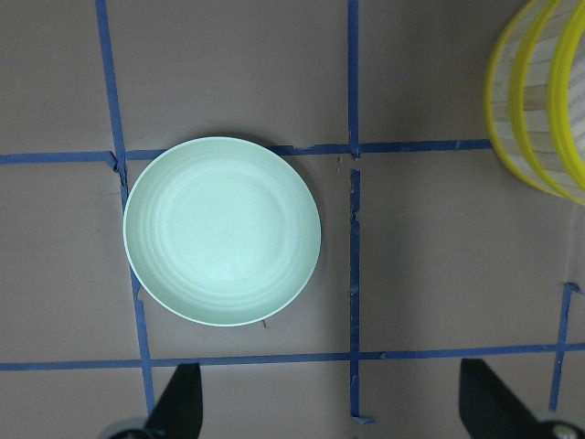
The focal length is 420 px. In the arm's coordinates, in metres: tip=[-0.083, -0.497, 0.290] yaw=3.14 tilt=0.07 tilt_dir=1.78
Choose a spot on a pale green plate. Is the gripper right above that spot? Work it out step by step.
Pale green plate: at (222, 226)
Going straight down, the gripper lands at: (304, 225)
Gap right in the image ≈ -0.086 m
Gap up in the image ≈ 0.000 m
Image right, in the arm's axes = (cos(yaw), sin(yaw)) = (cos(3.14), sin(3.14)) = (-1.000, 0.002)
Image up, in the arm's axes = (-sin(yaw), cos(yaw)) = (-0.002, -1.000)
Move = gap right * image right + gap up * image up = -0.086 * (-1.000, 0.002) + 0.000 * (-0.002, -1.000) = (0.086, 0.000) m
New position = tip + move = (-0.083, -0.497) + (0.086, 0.000) = (0.003, -0.497) m
Length of the move = sqrt(0.086^2 + 0.000^2) = 0.086 m
Lined up (within 0.02 m)? 0.086 >= 0.02, so no
